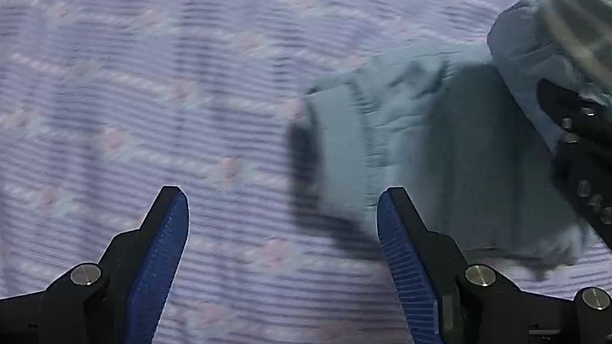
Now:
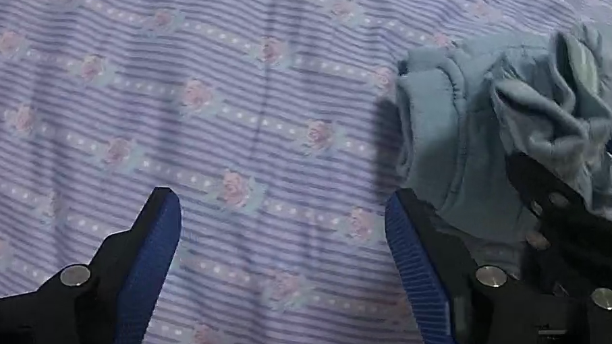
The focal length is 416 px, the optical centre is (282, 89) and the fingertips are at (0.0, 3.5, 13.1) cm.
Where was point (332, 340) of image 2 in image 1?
out of view
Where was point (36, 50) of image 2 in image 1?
out of view
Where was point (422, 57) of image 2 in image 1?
[331, 81]
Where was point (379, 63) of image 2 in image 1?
[288, 93]
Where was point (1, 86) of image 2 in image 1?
out of view
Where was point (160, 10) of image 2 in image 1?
[79, 60]
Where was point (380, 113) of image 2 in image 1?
[290, 144]
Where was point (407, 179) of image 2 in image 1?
[320, 204]
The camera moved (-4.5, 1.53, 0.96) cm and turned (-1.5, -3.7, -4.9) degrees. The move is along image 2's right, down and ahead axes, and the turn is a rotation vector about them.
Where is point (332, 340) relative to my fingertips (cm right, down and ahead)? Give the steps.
In image 1: out of view, so can't triangulate
Depth ≈ 22.1 cm
Right of the camera ≈ 3.1 cm
Down from the camera ≈ 15.4 cm
Offset = (right, down, depth) - fingertips = (3.1, 15.4, 22.1) - (0.0, 3.5, 13.1) = (3.1, 11.9, 9.0) cm
Between the fingers? no
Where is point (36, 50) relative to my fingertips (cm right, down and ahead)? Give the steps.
In image 1: out of view, so can't triangulate
Depth ≈ 27.4 cm
Right of the camera ≈ -18.6 cm
Down from the camera ≈ -3.0 cm
Offset = (right, down, depth) - fingertips = (-18.6, -3.0, 27.4) - (0.0, 3.5, 13.1) = (-18.6, -6.5, 14.3) cm
Between the fingers? no
